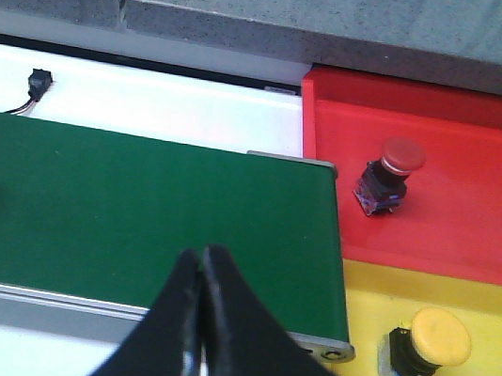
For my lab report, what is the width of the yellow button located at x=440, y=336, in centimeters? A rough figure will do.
4 centimeters.

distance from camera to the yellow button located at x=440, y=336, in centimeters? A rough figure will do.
29 centimeters.

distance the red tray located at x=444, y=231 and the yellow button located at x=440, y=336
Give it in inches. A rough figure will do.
7 inches.

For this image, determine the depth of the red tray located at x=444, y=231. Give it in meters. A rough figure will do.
0.43 meters.

